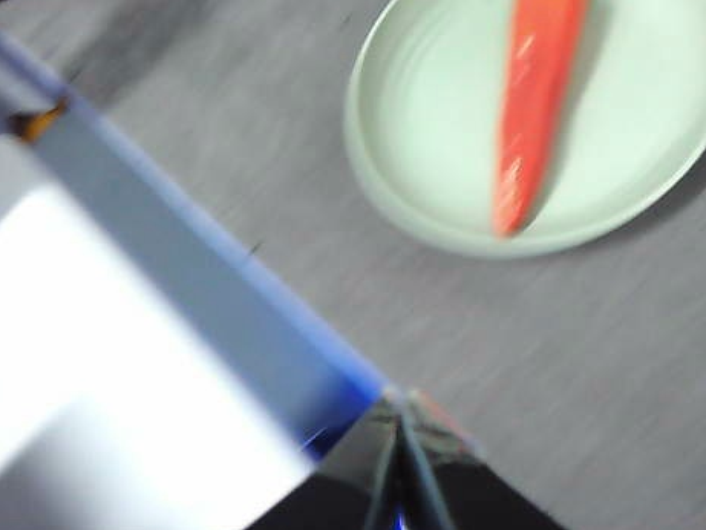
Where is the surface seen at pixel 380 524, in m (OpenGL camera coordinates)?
(0.004, -0.038, -0.101)

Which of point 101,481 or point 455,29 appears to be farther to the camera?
point 455,29

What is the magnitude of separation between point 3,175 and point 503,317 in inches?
14.68

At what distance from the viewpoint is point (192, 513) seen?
0.363 m

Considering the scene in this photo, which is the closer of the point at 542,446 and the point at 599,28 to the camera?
the point at 542,446

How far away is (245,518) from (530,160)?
23.2cm

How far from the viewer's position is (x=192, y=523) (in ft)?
1.185

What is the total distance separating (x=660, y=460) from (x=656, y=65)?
0.203 meters

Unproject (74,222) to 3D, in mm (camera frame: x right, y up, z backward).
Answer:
(-181, 27, -468)

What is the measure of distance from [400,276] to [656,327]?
13.2 centimetres

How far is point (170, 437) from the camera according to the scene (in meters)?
0.384

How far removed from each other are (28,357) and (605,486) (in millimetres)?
341

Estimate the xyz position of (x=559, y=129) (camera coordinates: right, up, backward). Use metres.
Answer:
(0.111, 0.073, -0.367)

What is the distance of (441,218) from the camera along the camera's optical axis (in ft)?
1.188

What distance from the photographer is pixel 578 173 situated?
1.162 ft

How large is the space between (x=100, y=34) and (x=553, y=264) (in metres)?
0.378

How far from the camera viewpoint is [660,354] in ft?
1.021

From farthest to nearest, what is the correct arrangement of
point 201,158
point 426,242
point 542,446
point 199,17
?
point 199,17
point 201,158
point 426,242
point 542,446

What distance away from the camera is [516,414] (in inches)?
12.80

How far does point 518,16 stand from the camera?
361 millimetres

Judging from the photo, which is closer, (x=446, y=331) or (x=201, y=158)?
(x=446, y=331)

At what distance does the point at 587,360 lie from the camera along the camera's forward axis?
322 mm

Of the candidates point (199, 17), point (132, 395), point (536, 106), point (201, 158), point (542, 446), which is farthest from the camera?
point (199, 17)
